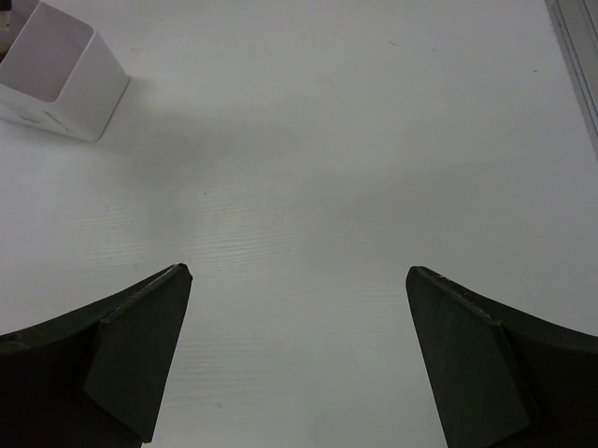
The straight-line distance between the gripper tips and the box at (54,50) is 37.8 centimetres.
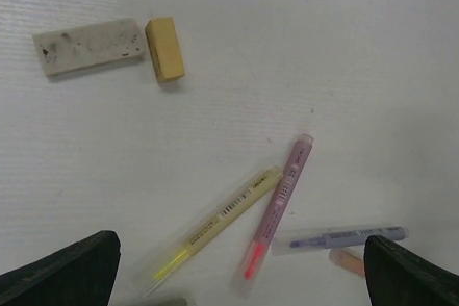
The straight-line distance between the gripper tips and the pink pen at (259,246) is 12.7 centimetres.
